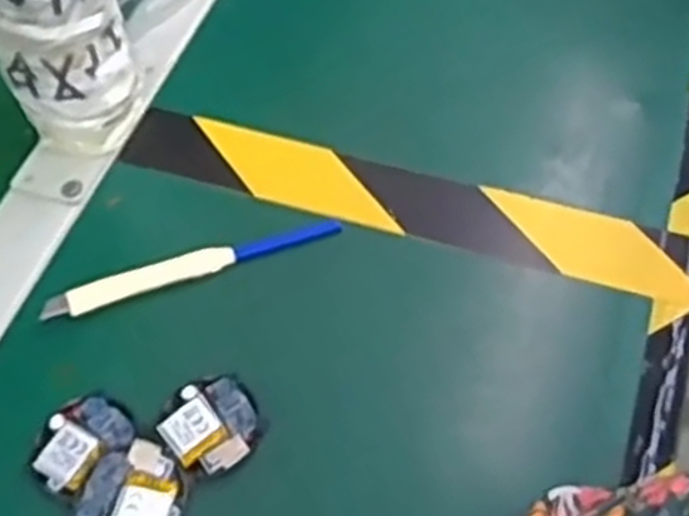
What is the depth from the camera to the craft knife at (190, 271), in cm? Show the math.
Edge pixels: (39, 313), (335, 220)
Real size parallel to the image plane ≈ 14.9 cm
Apparent size = √((335 − 39)² + (313 − 220)²) = 310 px
Focal length ≈ 960 px
Depth = focal length × real size ÷ apparent size = 960 × 14.9 ÷ 310 = 46.1 cm
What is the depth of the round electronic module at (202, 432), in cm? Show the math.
Edge pixels: (171, 453), (252, 395)
Real size parallel to the image plane ≈ 4.3 cm
Apparent size = √((252 − 171)² + (453 − 395)²) = 100 px
Depth = focal length × real size ÷ apparent size = 960 × 4.3 ÷ 100 = 41.3 cm
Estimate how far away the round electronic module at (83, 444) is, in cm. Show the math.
Edge pixels: (37, 475), (121, 404)
Real size parallel to the image plane ≈ 4.6 cm
Apparent size = √((121 − 37)² + (475 − 404)²) = 110 px
Depth = focal length × real size ÷ apparent size = 960 × 4.6 ÷ 110 = 40.1 cm
